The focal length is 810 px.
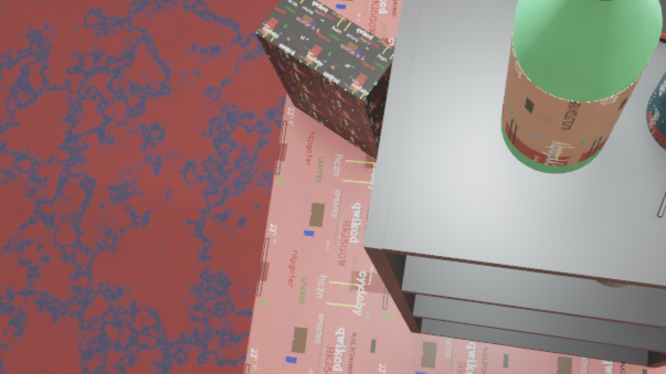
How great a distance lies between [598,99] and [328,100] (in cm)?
54.7

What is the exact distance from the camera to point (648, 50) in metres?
0.336

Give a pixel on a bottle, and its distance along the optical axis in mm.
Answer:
(579, 49), 328 mm

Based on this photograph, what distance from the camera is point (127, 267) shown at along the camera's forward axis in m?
1.850

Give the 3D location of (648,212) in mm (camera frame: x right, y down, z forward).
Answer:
(178, 14, 448)

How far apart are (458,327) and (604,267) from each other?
480 millimetres

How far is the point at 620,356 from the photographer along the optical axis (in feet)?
2.865

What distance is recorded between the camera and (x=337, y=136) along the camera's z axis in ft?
3.307

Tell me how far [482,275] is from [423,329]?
321 millimetres

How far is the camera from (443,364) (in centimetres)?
91.1

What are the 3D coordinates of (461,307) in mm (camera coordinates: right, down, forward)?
(122, 114, 760)

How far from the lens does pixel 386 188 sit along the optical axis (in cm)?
47.5

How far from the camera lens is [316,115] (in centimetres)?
98.9

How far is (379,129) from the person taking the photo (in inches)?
35.29
